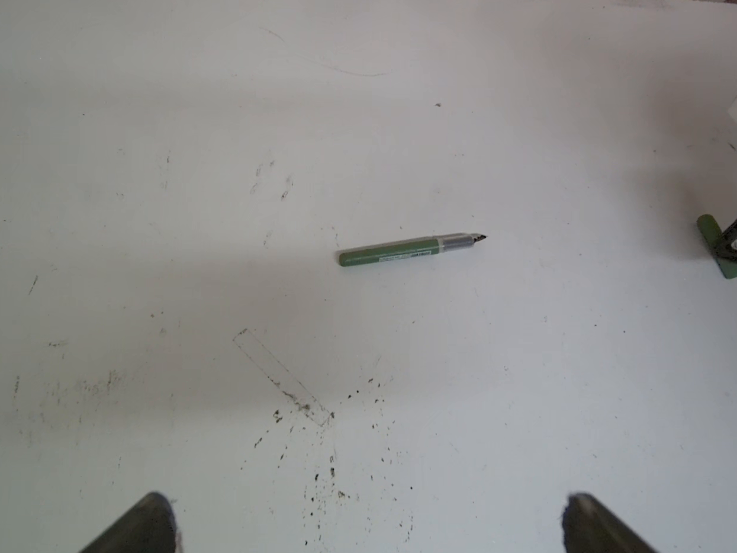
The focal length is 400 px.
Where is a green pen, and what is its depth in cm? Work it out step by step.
Location: (425, 246)
Opposite edges: (339, 258), (485, 237)
Span in pixels = √((485 − 339)² + (258 − 237)²) = 148 px
Actual span ≈ 12.3 cm
Distance from the camera = focal length × actual span / span in pixels = 400 × 12.3 / 148 = 33.2 cm
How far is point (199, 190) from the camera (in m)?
0.31
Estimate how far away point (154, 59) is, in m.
0.35
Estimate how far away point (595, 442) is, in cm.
28.7
